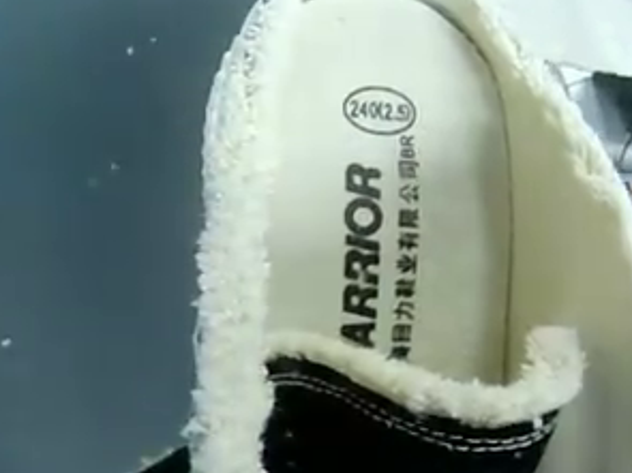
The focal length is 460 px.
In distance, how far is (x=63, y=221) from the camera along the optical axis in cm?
19.9

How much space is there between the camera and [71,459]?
17.9 centimetres

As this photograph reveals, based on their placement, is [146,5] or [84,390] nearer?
[84,390]

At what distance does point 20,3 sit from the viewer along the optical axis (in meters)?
0.21

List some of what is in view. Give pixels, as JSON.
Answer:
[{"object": "cream insole", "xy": [420, 189]}]

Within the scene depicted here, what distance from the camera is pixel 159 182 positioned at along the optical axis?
212mm

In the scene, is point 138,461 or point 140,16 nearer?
point 138,461

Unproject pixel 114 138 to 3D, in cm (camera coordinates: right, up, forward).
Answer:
(-10.0, 5.3, 21.1)

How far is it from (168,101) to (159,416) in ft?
0.52

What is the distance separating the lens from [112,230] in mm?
203

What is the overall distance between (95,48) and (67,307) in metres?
0.14

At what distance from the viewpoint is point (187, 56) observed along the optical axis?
22.7cm

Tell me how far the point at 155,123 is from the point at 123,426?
0.15 metres

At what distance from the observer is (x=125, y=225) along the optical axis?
0.20m

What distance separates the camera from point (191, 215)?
0.21 m

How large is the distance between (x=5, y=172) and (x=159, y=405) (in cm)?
14.7

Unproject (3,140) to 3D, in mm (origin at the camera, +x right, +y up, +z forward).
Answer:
(-164, 58, 198)
